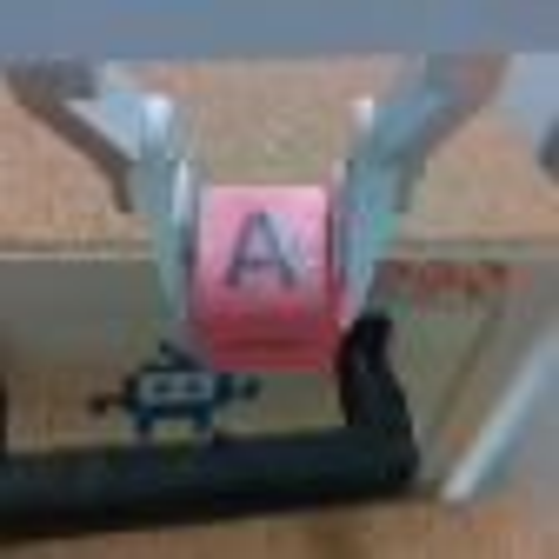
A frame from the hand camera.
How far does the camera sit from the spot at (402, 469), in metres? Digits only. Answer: 0.335
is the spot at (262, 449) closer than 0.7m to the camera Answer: Yes.
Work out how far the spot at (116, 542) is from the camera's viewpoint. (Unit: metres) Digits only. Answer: 0.441
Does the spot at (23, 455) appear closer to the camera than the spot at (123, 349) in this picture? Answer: Yes.
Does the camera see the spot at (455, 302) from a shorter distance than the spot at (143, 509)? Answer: No.
